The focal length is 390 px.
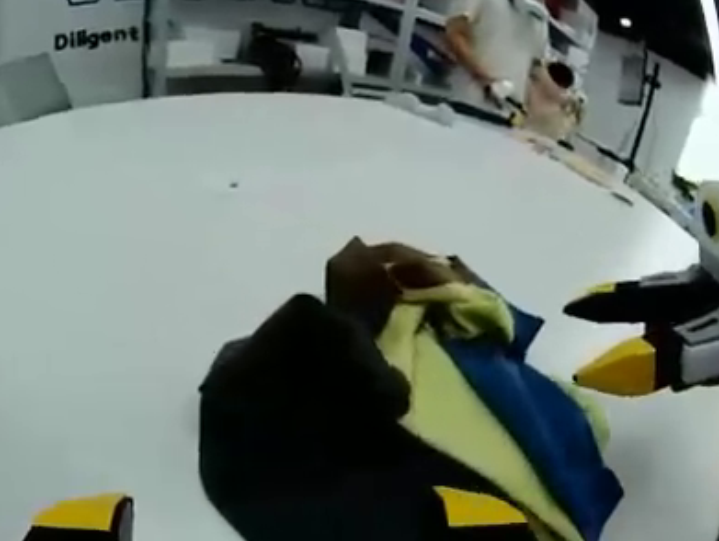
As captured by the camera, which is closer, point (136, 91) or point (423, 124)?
point (423, 124)

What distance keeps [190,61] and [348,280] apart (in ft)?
6.59

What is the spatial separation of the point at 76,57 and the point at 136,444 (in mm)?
2564

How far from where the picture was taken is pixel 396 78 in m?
2.41

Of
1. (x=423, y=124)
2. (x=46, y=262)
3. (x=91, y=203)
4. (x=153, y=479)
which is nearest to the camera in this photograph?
(x=153, y=479)

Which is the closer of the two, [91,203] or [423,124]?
[91,203]

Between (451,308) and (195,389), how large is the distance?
0.537 feet

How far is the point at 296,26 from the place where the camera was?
2460 mm

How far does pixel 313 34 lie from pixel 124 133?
256.9 centimetres

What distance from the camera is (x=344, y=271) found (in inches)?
7.27

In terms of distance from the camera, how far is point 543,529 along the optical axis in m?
0.15

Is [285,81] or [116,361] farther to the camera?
[285,81]

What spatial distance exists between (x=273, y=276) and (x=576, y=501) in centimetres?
25.5

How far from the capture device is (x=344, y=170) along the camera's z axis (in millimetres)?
527

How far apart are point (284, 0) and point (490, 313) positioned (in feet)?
9.49

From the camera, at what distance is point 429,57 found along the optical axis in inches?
122.54

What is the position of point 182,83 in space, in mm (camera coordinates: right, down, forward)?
(-928, -1096, 1868)

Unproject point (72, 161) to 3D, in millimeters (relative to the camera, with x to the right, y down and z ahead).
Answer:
(-387, -171, 423)

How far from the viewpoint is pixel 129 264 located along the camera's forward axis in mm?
268

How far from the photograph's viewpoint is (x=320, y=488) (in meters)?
0.16

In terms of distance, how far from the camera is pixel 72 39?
5.134 feet

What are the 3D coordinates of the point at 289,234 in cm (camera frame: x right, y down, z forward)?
(-6.3, -3.3, 35.3)

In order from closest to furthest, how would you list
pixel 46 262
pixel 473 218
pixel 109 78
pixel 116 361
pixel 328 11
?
pixel 116 361 < pixel 46 262 < pixel 473 218 < pixel 109 78 < pixel 328 11
